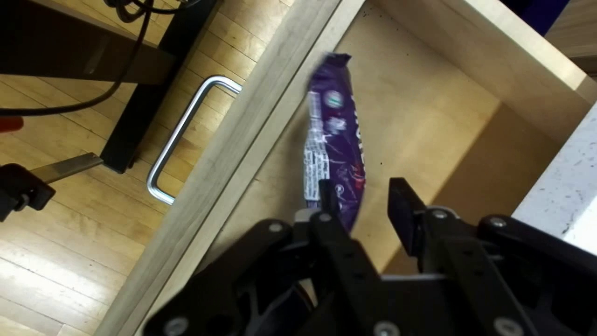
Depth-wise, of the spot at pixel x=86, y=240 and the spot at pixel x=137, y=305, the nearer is the spot at pixel x=137, y=305.
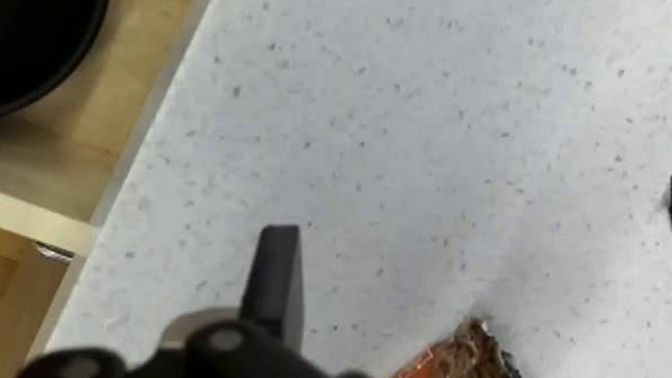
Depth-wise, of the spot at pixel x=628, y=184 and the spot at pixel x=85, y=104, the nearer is the spot at pixel x=628, y=184.
